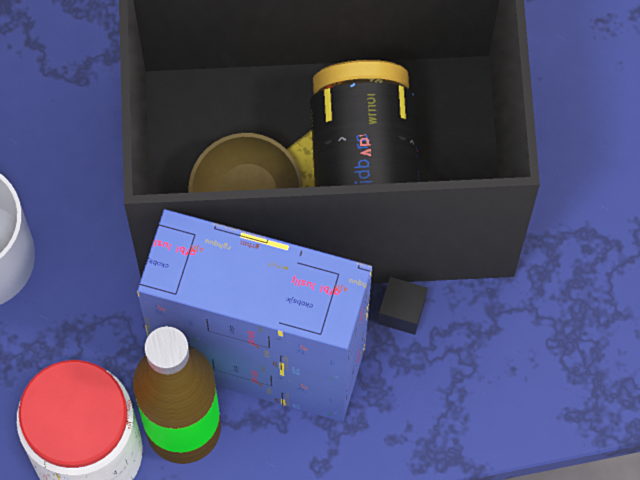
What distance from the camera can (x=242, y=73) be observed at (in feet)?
6.330

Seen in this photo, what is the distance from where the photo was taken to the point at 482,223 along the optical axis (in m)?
1.745

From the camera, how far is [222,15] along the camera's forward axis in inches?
72.05

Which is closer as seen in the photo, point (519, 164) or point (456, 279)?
point (519, 164)

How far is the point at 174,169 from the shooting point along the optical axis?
6.240ft

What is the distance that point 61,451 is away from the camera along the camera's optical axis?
5.563 ft

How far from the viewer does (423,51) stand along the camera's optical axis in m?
1.919

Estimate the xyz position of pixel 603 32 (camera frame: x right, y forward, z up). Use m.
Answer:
(0.239, 1.946, 0.175)

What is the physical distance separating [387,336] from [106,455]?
27.5 cm

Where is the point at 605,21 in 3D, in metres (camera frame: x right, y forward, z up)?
(0.241, 1.949, 0.184)

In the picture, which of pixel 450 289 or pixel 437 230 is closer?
pixel 437 230

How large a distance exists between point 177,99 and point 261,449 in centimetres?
30.6

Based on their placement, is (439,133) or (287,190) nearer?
(287,190)

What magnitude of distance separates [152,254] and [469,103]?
1.248 ft

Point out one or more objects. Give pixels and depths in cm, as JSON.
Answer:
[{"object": "box", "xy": [260, 311], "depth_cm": 164.5}]

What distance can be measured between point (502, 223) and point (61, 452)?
0.372 meters

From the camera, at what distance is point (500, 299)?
73.66 inches

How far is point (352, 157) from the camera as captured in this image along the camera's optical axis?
1786 mm
